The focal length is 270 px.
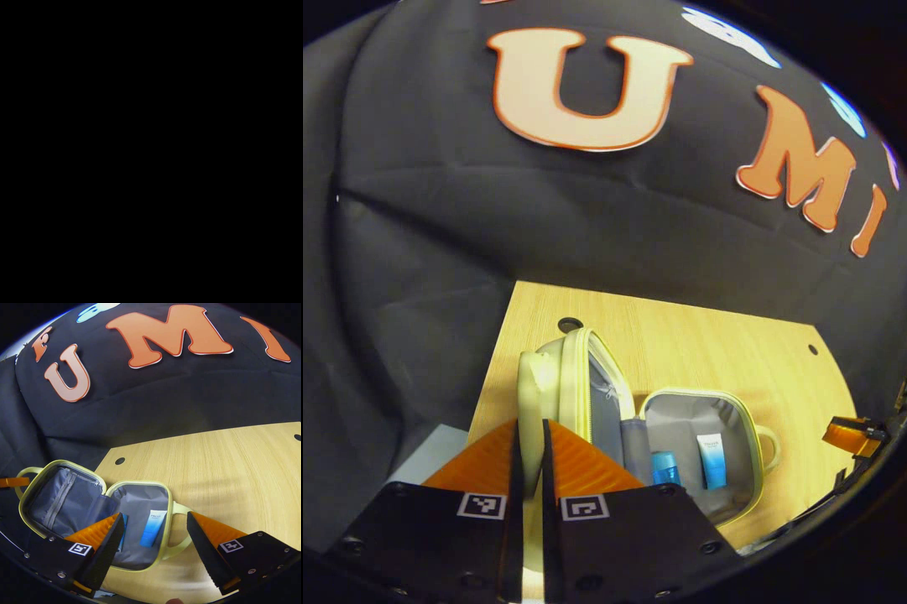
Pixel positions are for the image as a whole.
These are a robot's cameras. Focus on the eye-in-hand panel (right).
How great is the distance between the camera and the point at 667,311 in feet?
2.41

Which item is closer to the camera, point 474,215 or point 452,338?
point 474,215

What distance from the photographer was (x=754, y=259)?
0.60 metres

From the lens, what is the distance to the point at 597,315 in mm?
648

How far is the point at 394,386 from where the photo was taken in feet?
1.93

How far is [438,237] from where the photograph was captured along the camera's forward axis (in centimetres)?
49.2

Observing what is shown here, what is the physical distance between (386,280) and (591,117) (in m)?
0.59

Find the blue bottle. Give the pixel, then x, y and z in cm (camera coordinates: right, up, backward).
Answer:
[665,467], at (11.0, -27.1, -32.3)

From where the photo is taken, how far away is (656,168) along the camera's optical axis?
42.8 centimetres

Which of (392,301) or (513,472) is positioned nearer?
(513,472)

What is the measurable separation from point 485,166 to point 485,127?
85mm

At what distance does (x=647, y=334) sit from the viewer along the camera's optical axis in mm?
637

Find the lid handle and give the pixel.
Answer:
(530, 395)

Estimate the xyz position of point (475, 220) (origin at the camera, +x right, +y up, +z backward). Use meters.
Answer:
(-0.256, 0.193, -0.479)

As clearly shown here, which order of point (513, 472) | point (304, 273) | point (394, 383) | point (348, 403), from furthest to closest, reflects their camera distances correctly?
point (394, 383), point (348, 403), point (304, 273), point (513, 472)

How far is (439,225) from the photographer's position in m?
0.47

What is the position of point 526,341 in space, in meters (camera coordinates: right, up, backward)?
(-0.159, -0.093, -0.523)

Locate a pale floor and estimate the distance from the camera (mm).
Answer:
(434,449), 732 mm

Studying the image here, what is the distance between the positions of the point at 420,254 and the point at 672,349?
645 mm

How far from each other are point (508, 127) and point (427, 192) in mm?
215

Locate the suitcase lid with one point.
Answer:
[577,377]
